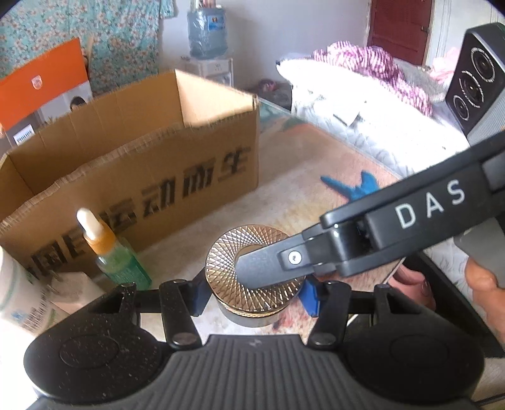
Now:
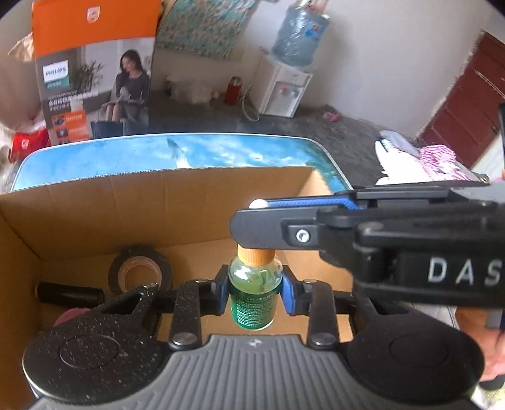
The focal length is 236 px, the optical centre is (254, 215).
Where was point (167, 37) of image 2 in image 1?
[102, 83]
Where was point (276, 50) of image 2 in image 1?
[193, 53]
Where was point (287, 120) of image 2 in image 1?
hidden
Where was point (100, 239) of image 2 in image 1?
[71, 166]
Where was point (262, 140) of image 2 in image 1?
hidden
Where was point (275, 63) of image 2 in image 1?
[196, 63]
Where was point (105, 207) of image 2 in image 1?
[69, 137]
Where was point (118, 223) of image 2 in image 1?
[78, 148]
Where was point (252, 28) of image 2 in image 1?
[166, 45]
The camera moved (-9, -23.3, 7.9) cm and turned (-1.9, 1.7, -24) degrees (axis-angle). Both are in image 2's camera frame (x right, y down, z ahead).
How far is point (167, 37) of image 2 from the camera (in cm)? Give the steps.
Same point in image 1: (102, 83)
Lens distortion: too large to triangulate
Depth by eye ~ 103.6 cm
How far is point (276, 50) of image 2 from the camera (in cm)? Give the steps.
Same point in image 1: (193, 53)
Lens distortion: too large to triangulate
Depth by eye ~ 120.4 cm
